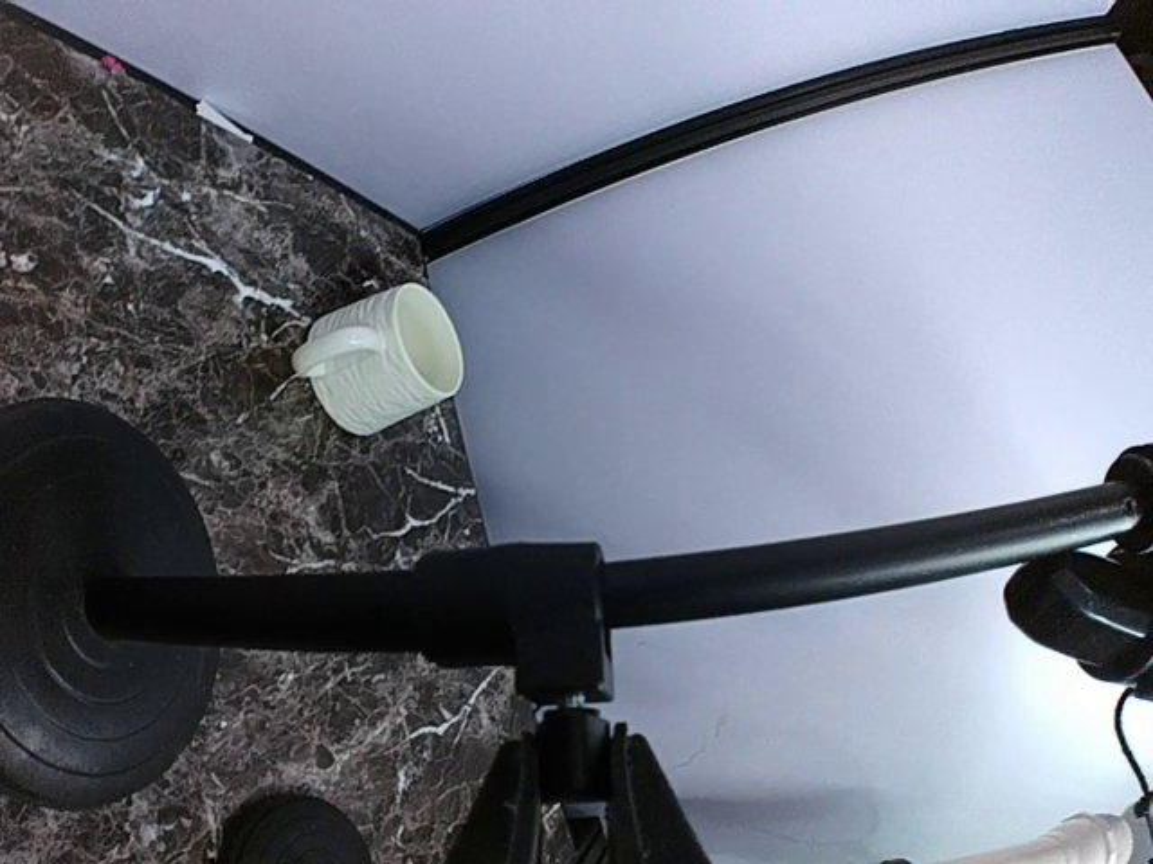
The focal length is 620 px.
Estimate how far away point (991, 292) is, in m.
0.528
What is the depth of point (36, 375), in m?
0.225
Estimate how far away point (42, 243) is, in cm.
23.6
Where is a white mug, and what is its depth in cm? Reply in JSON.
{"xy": [382, 359], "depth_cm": 41.0}
